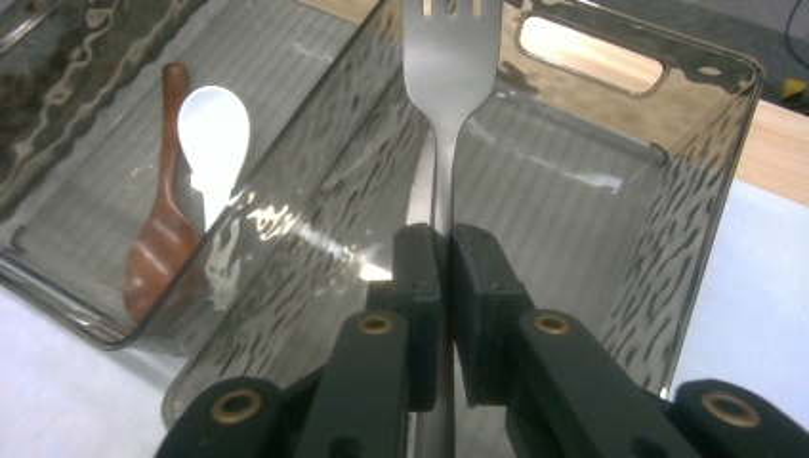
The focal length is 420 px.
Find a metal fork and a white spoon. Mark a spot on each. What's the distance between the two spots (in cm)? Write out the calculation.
Metal fork: pixel (453, 90), depth ≈ 9.2 cm
White spoon: pixel (212, 119), depth ≈ 25.2 cm
Offset across the image ≈ 13.3 cm
Depth offset = 25.2 - 9.2 = 16.0 cm
Total distance = √(offset across the image² + depth offset²) = √(13.3² + 16.0²) = 20.8 cm
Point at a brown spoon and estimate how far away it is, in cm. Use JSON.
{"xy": [166, 239], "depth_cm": 22.4}
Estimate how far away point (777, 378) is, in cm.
21.7
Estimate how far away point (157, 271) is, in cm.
21.5
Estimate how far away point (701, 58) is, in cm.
20.8
